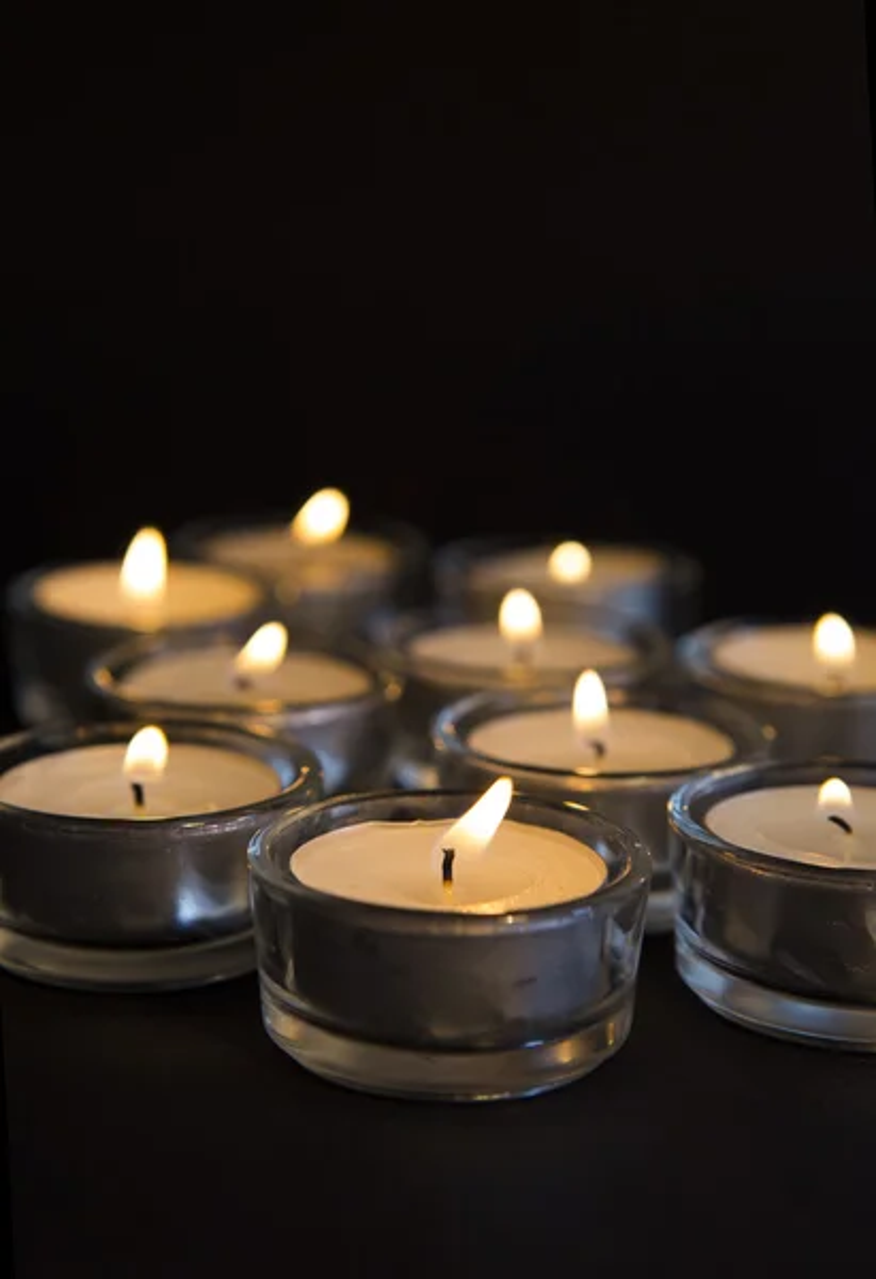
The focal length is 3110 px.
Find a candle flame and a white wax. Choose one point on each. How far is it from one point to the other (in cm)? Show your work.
Candle flame: at (478, 823), depth: about 38.8 cm
White wax: at (476, 881), depth: about 38.5 cm
Gap across the image: about 0.7 cm
Depth gap = 38.8 - 38.5 = 0.3 cm
Distance = sqrt(gap across the image^2 + depth gap^2) = sqrt(0.7^2 + 0.3^2) = 0.8 cm
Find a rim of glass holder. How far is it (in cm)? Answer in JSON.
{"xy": [452, 921], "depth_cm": 36.0}
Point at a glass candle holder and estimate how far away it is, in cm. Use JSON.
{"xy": [446, 966], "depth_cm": 36.0}
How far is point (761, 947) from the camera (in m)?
0.38
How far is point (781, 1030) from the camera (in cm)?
38.5
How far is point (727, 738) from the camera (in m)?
0.45
